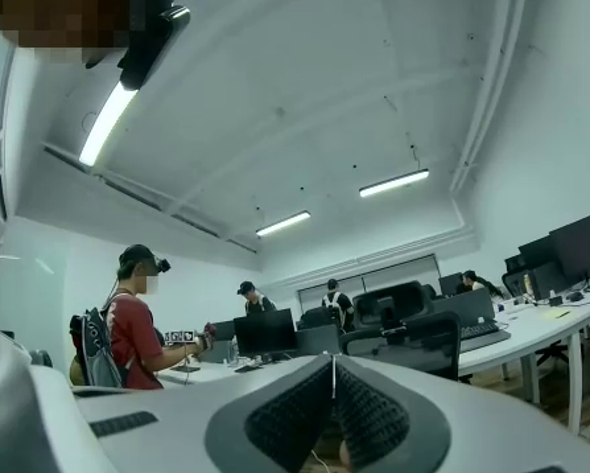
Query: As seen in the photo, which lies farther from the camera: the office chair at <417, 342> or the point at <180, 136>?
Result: It would be the point at <180, 136>.
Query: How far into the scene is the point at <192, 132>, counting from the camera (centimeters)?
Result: The point at <192, 132> sits about 262.5 cm away.
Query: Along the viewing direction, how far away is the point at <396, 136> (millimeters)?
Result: Roughly 2852 mm.
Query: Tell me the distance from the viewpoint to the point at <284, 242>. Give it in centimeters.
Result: I'd estimate 554.1 cm.
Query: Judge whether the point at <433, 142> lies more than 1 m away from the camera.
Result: Yes
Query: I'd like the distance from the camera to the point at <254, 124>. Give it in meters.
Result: It's 2.656 m away.
